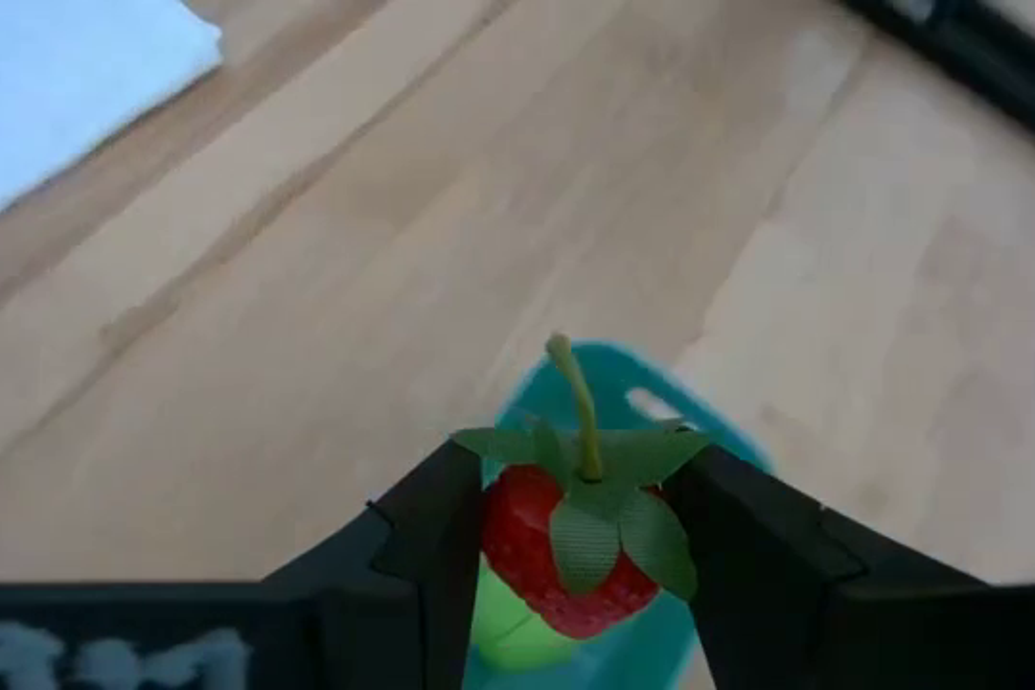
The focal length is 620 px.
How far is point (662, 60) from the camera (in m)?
0.370
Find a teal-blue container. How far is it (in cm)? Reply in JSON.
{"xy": [635, 658], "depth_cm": 23.2}
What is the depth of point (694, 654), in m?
0.249
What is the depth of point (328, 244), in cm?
27.7
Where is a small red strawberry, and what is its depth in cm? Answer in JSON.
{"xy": [583, 533], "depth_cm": 8.6}
